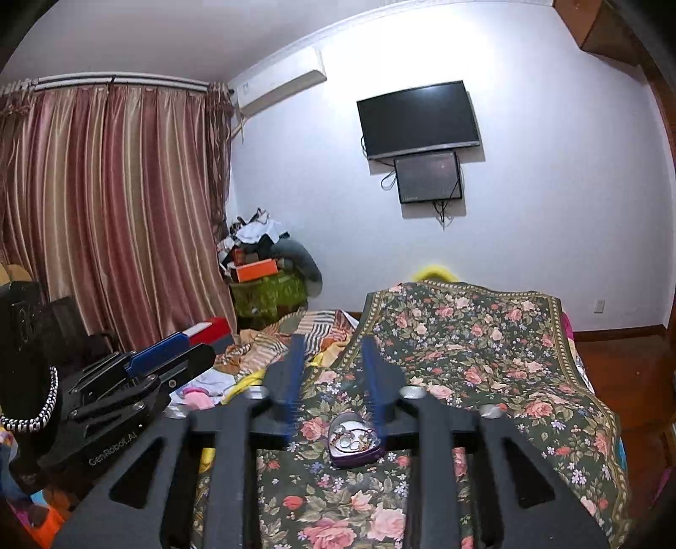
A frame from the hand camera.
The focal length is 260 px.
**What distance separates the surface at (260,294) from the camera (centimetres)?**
178.8 cm.

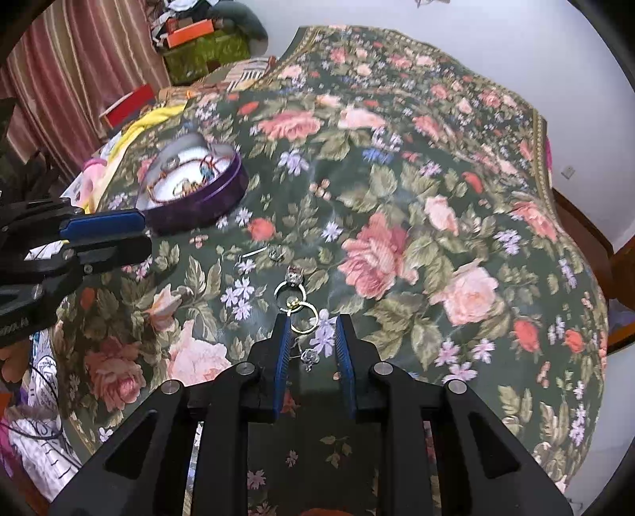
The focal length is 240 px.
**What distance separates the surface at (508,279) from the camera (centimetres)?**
11.1 cm.

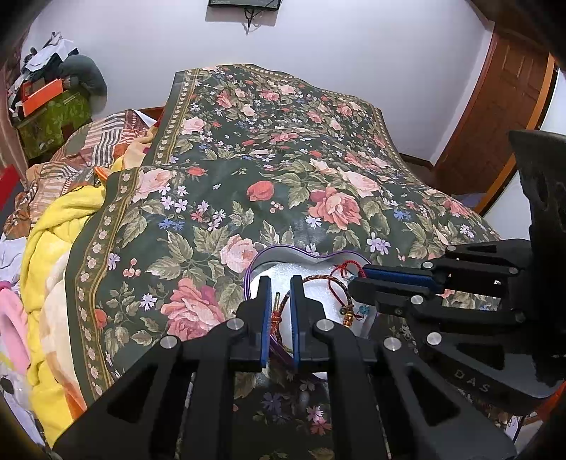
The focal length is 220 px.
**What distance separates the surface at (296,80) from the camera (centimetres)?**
63.2 cm.

